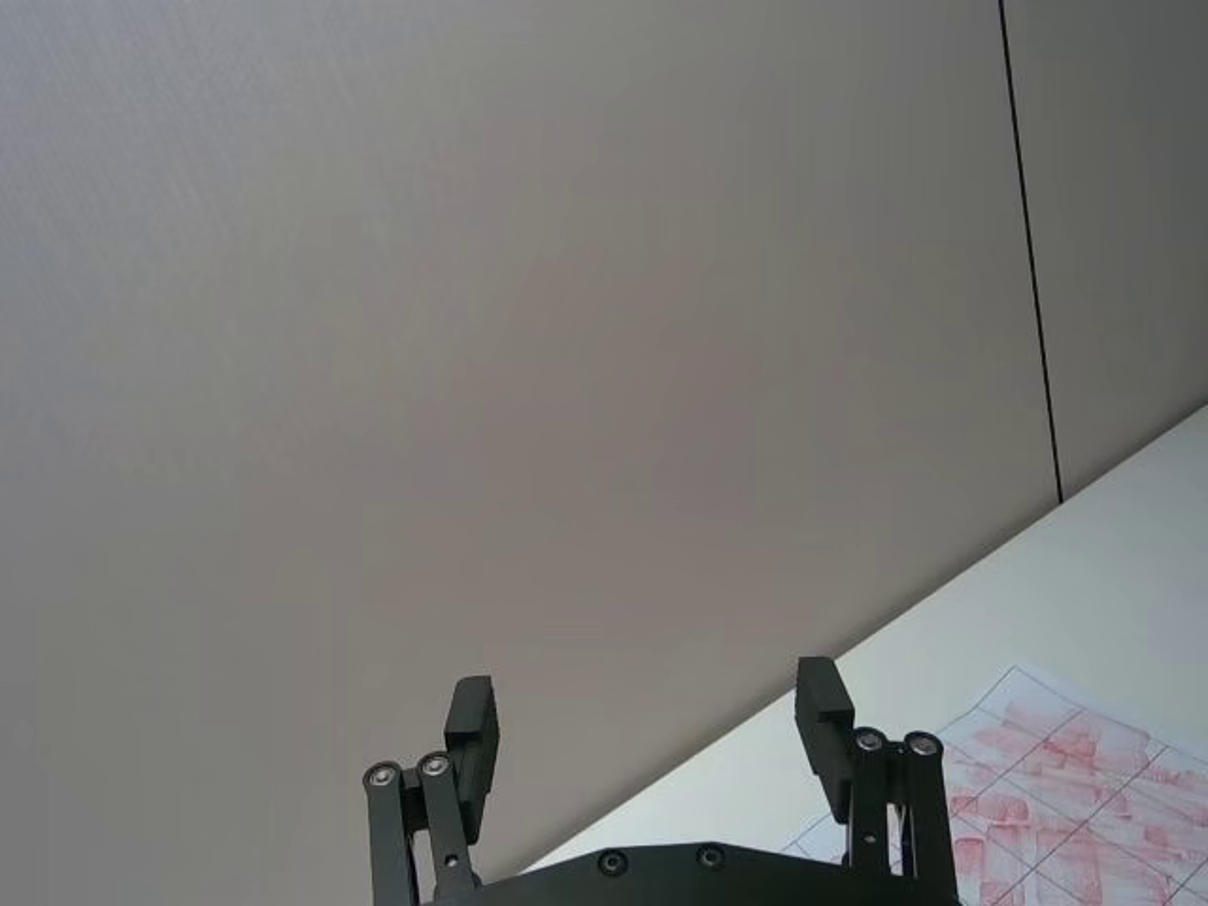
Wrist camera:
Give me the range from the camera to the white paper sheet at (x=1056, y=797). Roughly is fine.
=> Approx. 322 mm
